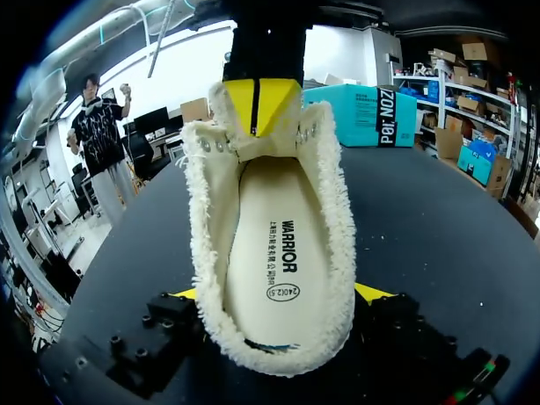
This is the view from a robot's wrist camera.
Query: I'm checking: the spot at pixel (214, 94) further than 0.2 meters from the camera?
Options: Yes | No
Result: No
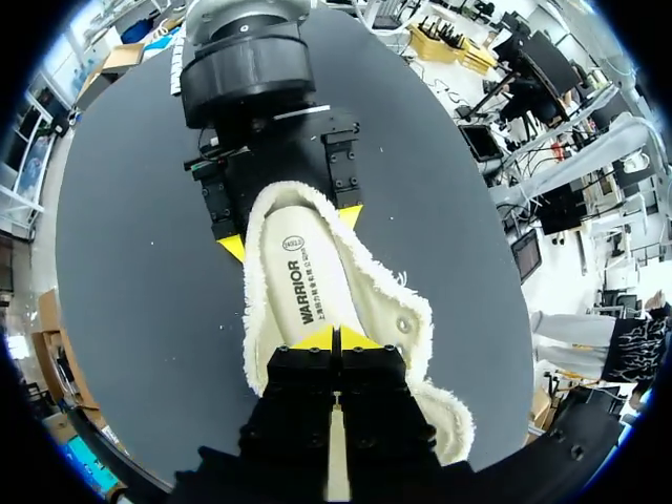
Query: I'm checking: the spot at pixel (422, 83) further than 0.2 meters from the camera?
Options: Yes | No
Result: Yes
